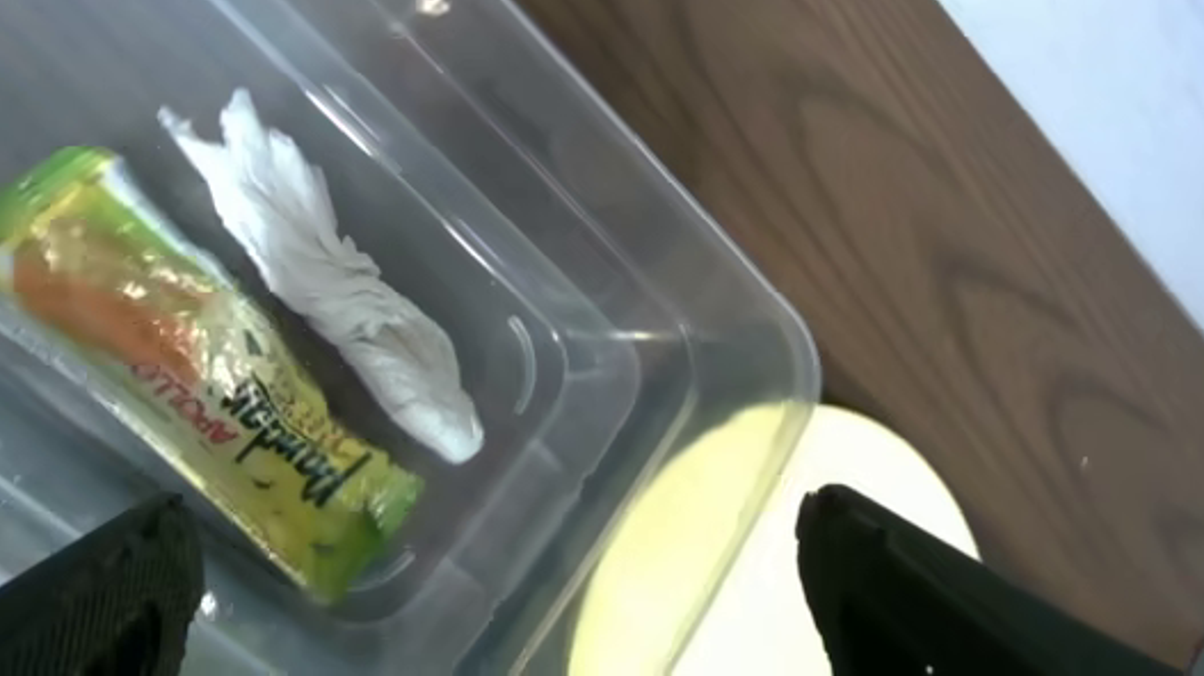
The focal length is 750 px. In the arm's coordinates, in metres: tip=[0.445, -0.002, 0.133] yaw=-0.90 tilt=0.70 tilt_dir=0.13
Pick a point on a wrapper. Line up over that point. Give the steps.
Wrapper: at (69, 263)
Where the gripper would land: (320, 439)
Error right in the picture ≈ -0.064 m
Error up in the picture ≈ 0.045 m
Picture right, in the arm's axes = (cos(yaw), sin(yaw)) = (cos(-0.90), sin(-0.90)) = (0.622, -0.783)
Picture up, in the arm's axes = (-sin(yaw), cos(yaw)) = (0.783, 0.622)
Move = error right × picture right + error up × picture up = -0.064 × (0.622, -0.783) + 0.045 × (0.783, 0.622) = (-0.005, 0.078) m
New position = tip + move = (0.445, -0.002) + (-0.005, 0.078) = (0.440, 0.076) m
Length of the move = √((-0.005)² + 0.078²) = 0.078 m
Lined up before the move (within 0.02 m)? 0.078 ≥ 0.02, so no
